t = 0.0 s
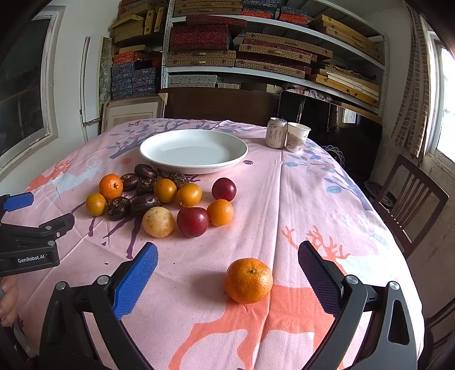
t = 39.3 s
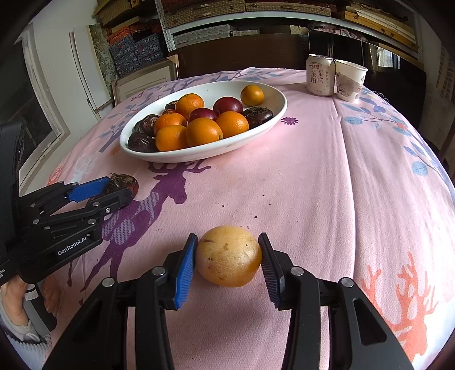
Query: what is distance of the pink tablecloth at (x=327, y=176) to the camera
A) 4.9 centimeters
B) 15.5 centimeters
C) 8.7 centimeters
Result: B)
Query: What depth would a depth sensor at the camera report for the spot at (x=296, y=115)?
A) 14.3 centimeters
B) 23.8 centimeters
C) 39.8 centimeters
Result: B)
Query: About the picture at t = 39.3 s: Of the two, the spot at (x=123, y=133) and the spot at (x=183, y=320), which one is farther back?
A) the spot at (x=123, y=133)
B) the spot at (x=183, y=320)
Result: A)
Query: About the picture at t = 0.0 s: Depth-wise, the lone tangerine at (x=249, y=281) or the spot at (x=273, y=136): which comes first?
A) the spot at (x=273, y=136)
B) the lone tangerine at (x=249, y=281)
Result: B)
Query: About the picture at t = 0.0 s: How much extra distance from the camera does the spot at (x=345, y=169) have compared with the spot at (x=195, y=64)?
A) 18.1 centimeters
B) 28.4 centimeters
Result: A)
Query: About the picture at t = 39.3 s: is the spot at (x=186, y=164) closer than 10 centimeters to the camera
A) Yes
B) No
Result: B)
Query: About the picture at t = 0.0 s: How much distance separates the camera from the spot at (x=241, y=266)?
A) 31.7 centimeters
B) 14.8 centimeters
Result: B)
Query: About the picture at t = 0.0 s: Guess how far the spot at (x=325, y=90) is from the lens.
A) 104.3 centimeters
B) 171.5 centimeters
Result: A)
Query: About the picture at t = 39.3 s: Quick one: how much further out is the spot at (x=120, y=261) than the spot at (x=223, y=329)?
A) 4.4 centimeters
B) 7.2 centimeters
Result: A)
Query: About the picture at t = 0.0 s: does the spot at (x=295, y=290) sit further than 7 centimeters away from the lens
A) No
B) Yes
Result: B)
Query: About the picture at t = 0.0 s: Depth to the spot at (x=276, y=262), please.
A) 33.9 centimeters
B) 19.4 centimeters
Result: B)
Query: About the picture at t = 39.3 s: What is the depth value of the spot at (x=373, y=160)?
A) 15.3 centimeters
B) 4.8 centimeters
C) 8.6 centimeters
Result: A)
